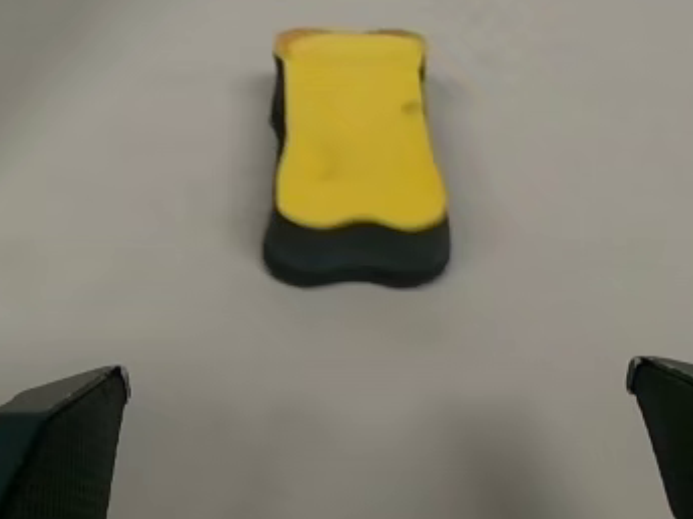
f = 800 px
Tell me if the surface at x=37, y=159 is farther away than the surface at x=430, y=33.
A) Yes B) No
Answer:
B
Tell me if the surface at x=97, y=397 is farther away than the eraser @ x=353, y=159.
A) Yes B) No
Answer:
B
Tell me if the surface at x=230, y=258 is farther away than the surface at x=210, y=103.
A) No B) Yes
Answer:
A
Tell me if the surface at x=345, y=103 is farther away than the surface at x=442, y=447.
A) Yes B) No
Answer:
A
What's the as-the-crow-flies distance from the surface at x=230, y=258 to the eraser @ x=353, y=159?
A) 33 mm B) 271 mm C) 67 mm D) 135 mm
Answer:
A
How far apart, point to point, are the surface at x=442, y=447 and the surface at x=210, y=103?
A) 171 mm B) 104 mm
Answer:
B
